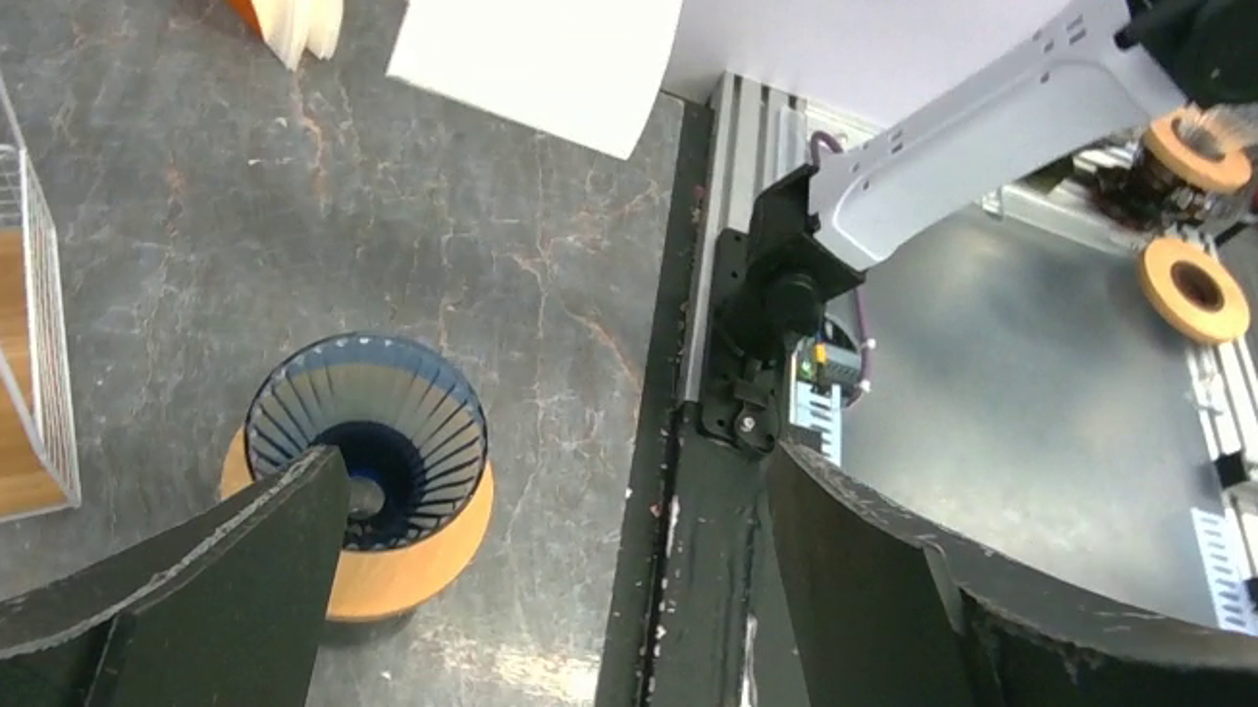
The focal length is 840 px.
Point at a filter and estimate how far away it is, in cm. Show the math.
Position in the image: (363, 395)
Opposite edges: (281, 364), (463, 509)
Size in pixels = √((463 − 281)² + (509 − 364)²) = 233 px
Actual size ≈ 9.6 cm
Distance = focal length × actual size ÷ size in pixels = 840 × 9.6 ÷ 233 = 34.6 cm
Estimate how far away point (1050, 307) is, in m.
0.789
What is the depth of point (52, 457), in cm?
44.3
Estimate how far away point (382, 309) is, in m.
0.590
